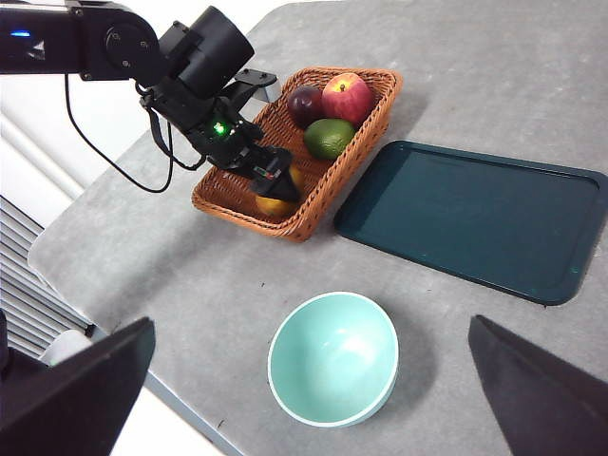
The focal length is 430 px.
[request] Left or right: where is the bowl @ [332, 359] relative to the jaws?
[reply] Right.
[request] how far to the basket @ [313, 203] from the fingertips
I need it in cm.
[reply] Approximately 36.6 cm.
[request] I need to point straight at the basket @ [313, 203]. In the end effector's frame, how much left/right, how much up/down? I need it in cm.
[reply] Right by 0.3 cm, then down by 7.9 cm.
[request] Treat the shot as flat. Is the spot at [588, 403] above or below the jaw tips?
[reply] Below.
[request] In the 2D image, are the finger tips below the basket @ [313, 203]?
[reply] Yes.
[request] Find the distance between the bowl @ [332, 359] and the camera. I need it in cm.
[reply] Approximately 42.5 cm.
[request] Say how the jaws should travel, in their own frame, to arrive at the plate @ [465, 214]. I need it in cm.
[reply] Right by 17.0 cm, then down by 8.6 cm, then forward by 34.2 cm.
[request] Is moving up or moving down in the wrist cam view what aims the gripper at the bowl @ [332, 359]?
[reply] Down.
